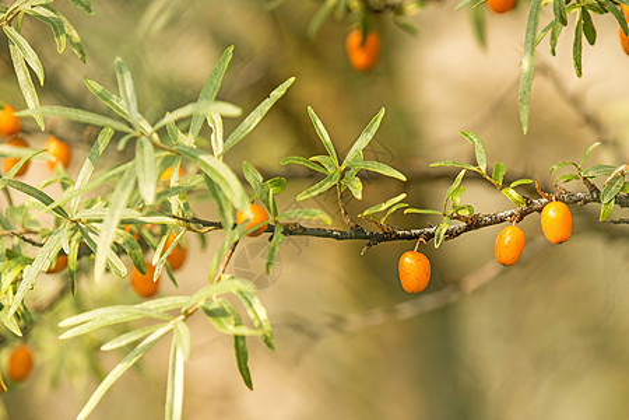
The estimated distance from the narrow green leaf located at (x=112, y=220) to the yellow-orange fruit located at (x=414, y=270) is 7.8 cm.
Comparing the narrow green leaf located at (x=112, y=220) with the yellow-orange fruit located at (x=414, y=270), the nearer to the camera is the narrow green leaf.
